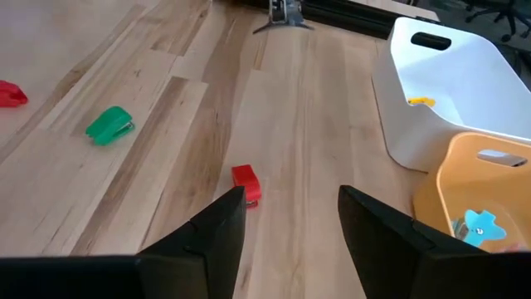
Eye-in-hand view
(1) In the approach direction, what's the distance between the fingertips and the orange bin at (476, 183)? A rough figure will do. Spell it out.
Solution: Six inches
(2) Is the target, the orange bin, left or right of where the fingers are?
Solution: Right
